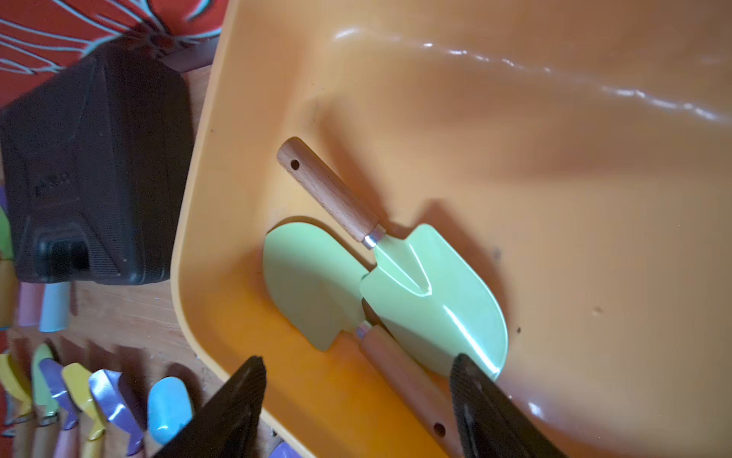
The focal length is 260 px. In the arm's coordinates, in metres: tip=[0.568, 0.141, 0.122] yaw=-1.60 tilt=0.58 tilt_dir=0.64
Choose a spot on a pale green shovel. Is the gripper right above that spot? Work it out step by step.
Pale green shovel: pixel (431, 298)
Where the gripper would land: (409, 299)
Error right in the image ~ 0.015 m
Error up in the image ~ 0.002 m
Image right, in the arm's axes = (cos(yaw), sin(yaw)) = (cos(-1.60), sin(-1.60)) = (-0.029, -1.000)
Image up, in the arm's axes = (-sin(yaw), cos(yaw)) = (1.000, -0.029)
Move = error right * image right + error up * image up = 0.015 * (-0.029, -1.000) + 0.002 * (1.000, -0.029) = (0.002, -0.015) m
Target = tip + move = (0.568, 0.141) + (0.002, -0.015) = (0.570, 0.126) m
Distance to move = sqrt(0.002**2 + (-0.015)**2) = 0.015 m
Lined up (within 0.02 m)? 0.015 < 0.02, so yes
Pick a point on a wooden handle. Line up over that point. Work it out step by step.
Wooden handle: pixel (298, 159)
Where the gripper would land: (409, 299)
Error right in the image ~ -0.067 m
Error up in the image ~ 0.089 m
Image right, in the arm's axes = (cos(yaw), sin(yaw)) = (cos(-1.60), sin(-1.60)) = (-0.029, -1.000)
Image up, in the arm's axes = (-sin(yaw), cos(yaw)) = (1.000, -0.029)
Move = error right * image right + error up * image up = -0.067 * (-0.029, -1.000) + 0.089 * (1.000, -0.029) = (0.091, 0.064) m
Target = tip + move = (0.568, 0.141) + (0.091, 0.064) = (0.659, 0.205) m
Distance to move = sqrt(0.091**2 + 0.064**2) = 0.111 m
Lined up before moving (within 0.02 m)? 0.111 >= 0.02, so no
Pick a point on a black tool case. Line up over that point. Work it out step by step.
Black tool case: pixel (97, 132)
Where the gripper would land: (409, 299)
Error right in the image ~ -0.248 m
Error up in the image ~ 0.118 m
Image right, in the arm's axes = (cos(yaw), sin(yaw)) = (cos(-1.60), sin(-1.60)) = (-0.029, -1.000)
Image up, in the arm's axes = (-sin(yaw), cos(yaw)) = (1.000, -0.029)
Move = error right * image right + error up * image up = -0.248 * (-0.029, -1.000) + 0.118 * (1.000, -0.029) = (0.125, 0.245) m
Target = tip + move = (0.568, 0.141) + (0.125, 0.245) = (0.693, 0.386) m
Distance to move = sqrt(0.125**2 + 0.245**2) = 0.275 m
Lined up before moving (within 0.02 m)? 0.275 >= 0.02, so no
